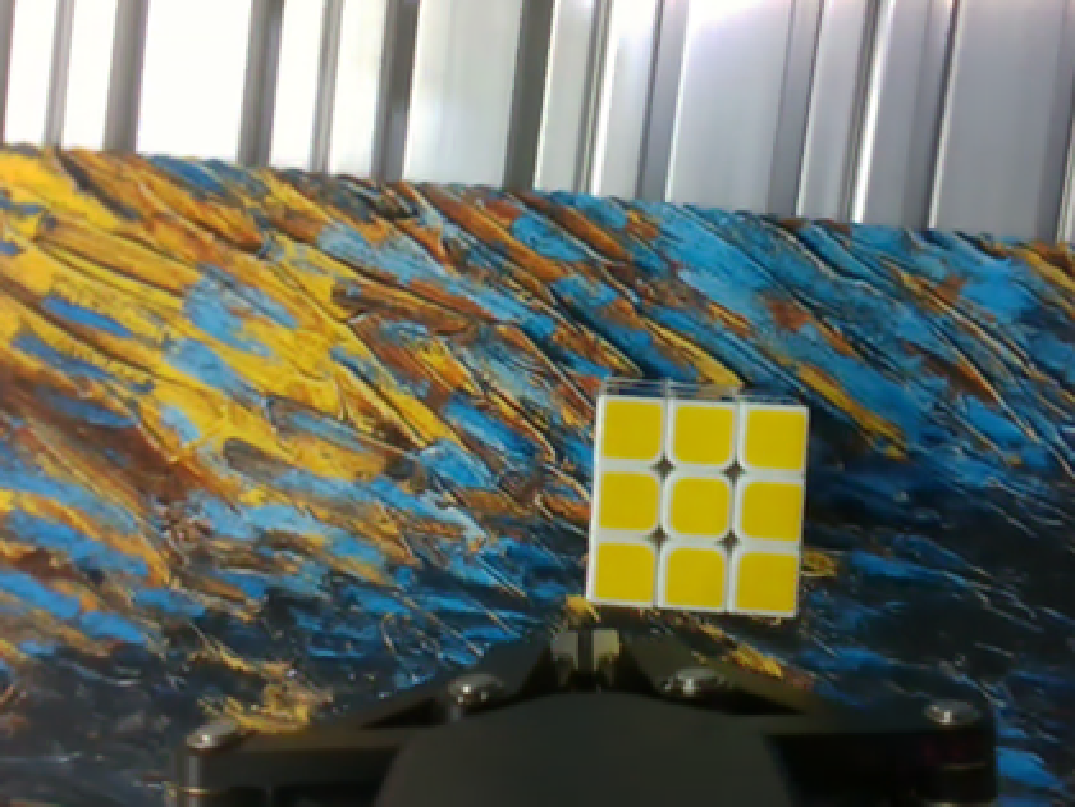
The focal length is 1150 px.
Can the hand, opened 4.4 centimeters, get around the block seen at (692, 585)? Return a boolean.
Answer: true
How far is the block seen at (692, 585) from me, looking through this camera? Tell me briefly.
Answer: The block seen at (692, 585) has a depth from the camera of 33.6 centimeters.
